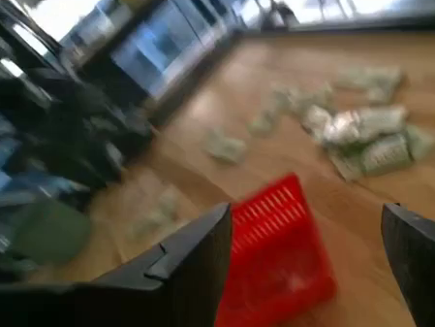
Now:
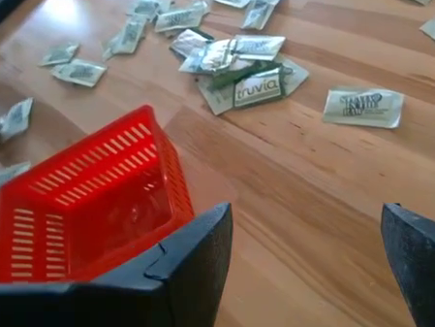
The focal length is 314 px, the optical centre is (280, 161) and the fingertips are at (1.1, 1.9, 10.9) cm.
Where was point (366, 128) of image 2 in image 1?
out of view
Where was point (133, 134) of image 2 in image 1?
[278, 197]
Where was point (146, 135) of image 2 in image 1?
[289, 198]
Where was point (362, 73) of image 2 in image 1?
out of view
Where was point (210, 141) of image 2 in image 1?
[343, 204]
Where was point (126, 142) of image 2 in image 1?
[272, 204]
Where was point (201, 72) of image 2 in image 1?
[329, 143]
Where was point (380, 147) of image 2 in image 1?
out of view
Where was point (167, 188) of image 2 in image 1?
[307, 247]
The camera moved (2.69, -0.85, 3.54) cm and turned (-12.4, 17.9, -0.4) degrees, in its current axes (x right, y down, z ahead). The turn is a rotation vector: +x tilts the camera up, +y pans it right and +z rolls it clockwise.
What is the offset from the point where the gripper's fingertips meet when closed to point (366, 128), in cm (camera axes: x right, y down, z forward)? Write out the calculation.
In image 1: out of view, so can't triangulate
Estimated depth ~ 25.1 cm
Right of the camera = (x - centre x) * depth / focal length = (366 - 280) * 25.1 / 314 = 6.9 cm
Down from the camera = (y - centre y) * depth / focal length = (128 - 161) * 25.1 / 314 = -2.6 cm
From the fingertips = (right, down, depth) - fingertips = (6.9, -2.6, 25.1) - (1.1, 1.9, 10.9) = (5.8, -4.5, 14.2) cm
If I closed now, would that point be between the fingertips? no
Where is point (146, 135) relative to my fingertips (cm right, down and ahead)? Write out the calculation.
In image 1: (289, 198)
Lens distortion: small
Corrected for the turn = (289, 198) rotated by (12.4, -17.9, 0.4) degrees = (188, 129)
Parallax in x = 188 - 146 = 42 px
Pixels from centre = 188 - 280 = -92 px
Depth = (focal length * move right - pixels from centre * move ahead) / parallax = (314 * 2.69 - (-92) * 3.54) / 42 = (844.66 - (-325.68)) / 42 = 1170.34 / 42 = 27.9 cm
Right of the camera = (x - centre x) * depth / focal length = (146 - 280) * 27.9 / 314 = -11.9 cm
Down from the camera = (y - centre y) * depth / focal length = (135 - 161) * 27.9 / 314 = -2.3 cm
From the fingertips = (right, down, depth) - fingertips = (-11.9, -2.3, 27.9) - (1.1, 1.9, 10.9) = (-13.0, -4.2, 17.0) cm
If I closed now, would that point be between the fingertips? no
